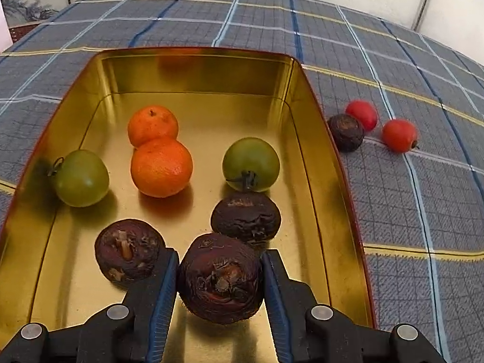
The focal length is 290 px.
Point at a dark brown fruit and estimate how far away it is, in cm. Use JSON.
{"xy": [249, 218], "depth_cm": 15.3}
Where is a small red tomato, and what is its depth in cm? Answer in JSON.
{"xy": [363, 110], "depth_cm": 23.1}
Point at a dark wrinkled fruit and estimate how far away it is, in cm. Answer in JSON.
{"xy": [220, 284], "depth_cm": 10.1}
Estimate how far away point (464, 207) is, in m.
0.20
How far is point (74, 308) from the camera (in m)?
0.14
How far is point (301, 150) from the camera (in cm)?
21.3
